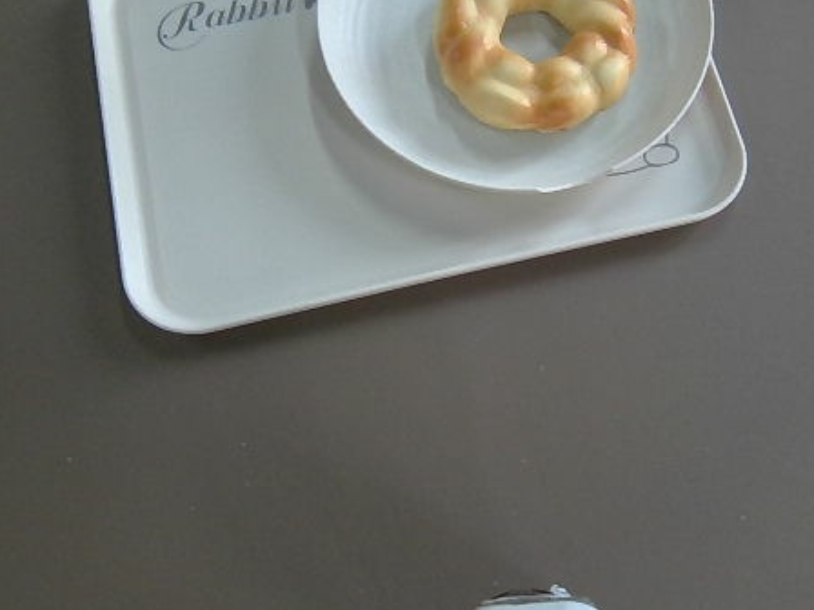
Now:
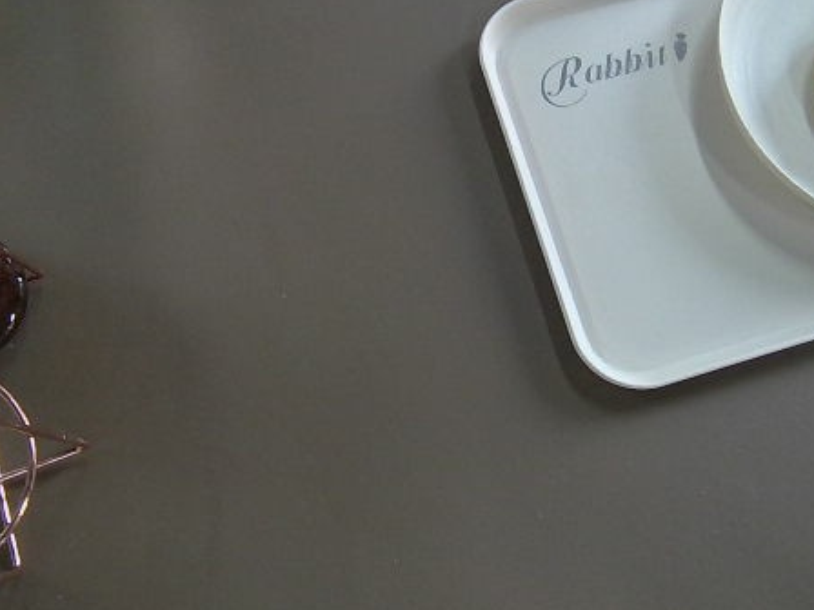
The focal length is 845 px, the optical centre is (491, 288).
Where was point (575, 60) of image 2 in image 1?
[198, 5]
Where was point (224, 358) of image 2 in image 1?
out of view
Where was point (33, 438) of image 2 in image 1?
out of view
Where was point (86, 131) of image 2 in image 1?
out of view
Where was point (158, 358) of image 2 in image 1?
out of view
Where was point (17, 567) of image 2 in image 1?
out of view
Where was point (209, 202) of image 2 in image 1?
out of view
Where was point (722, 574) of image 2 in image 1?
[251, 528]
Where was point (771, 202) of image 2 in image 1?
[375, 153]
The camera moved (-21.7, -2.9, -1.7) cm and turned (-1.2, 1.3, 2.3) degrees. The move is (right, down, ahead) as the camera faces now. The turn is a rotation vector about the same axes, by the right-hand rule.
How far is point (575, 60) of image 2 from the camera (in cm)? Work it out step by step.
Match in image 1: (198, 5)
Lens distortion: small
With the camera's turn undone = (198, 5) rotated by (1.2, -1.3, -2.3) degrees = (162, -5)
Disparity in x = 162 - 575 = -413 px
Pixels from centre = 162 - 491 = -329 px
Depth = (focal length * move right - pixels from centre * move ahead) / disparity = (845 * (-21.7) - (-329) * (-1.7)) / (-413) = (-18336.5 - 559.3) / (-413) = -18895.8 / (-413) = 45.8 cm
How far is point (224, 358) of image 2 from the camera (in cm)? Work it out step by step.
Match in image 1: out of view, so can't triangulate
Depth by eye ~ 40.7 cm
